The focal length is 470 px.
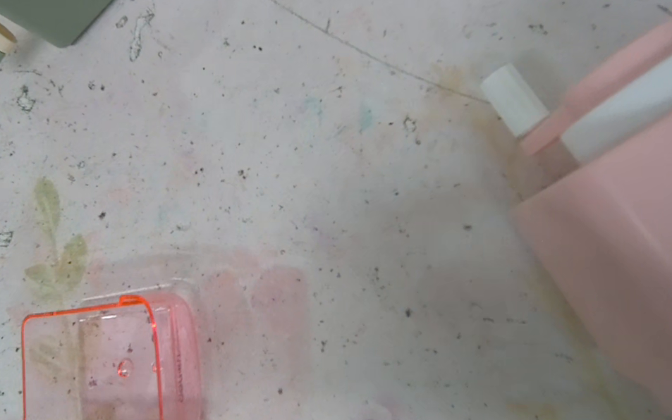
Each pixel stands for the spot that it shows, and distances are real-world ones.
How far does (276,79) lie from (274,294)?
3.11 inches

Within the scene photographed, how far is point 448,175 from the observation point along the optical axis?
175mm

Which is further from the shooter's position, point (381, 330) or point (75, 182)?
point (75, 182)

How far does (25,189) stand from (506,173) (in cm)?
20.4

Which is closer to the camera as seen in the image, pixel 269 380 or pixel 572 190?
pixel 572 190

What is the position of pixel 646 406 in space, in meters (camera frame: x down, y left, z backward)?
(0.053, -0.089, -0.162)

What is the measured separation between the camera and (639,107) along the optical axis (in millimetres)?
100

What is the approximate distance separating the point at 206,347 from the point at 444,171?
4.27 inches

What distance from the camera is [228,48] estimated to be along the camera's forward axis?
7.55 inches

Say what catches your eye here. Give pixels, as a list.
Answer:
- clear pink tray [104,383]

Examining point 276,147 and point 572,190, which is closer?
point 572,190

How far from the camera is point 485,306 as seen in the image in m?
0.170

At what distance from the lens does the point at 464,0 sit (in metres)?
0.179

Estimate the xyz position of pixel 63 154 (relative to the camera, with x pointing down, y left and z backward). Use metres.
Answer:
(-0.024, 0.126, -0.200)

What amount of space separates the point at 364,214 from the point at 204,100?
0.260 ft

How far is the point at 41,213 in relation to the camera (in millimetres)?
199

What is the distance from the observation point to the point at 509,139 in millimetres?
173

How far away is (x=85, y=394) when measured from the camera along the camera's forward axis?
7.39 inches
